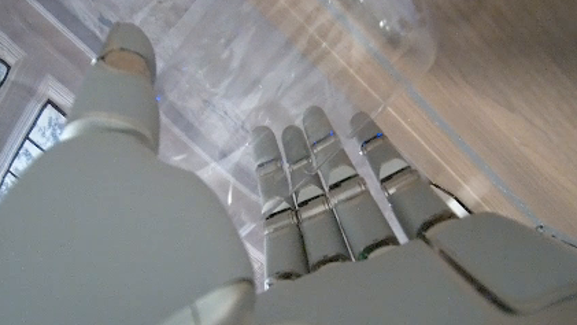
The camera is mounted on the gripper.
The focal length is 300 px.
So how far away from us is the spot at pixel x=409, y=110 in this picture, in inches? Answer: Roughly 11.1 in
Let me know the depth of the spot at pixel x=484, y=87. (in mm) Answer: Roughly 151 mm
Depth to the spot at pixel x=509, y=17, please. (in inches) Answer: Roughly 4.1 in
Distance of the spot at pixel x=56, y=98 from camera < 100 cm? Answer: Yep
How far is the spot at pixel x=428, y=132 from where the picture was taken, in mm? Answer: Roughly 293 mm
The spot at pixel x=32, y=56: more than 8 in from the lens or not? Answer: Yep
